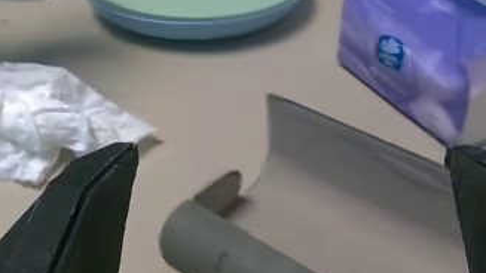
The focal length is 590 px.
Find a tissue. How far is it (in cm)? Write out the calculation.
Position in the image: (17, 114)
Edge pixels: (4, 180), (74, 75)
Size in pixels = √((74 − 4)² + (180 − 75)²) = 126 px
True size ≈ 7.1 cm
Distance = focal length × true size / size in pixels = 590 × 7.1 / 126 = 33.2 cm
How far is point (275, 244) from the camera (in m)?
0.274
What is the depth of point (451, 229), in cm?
26.2
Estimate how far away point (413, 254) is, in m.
0.272
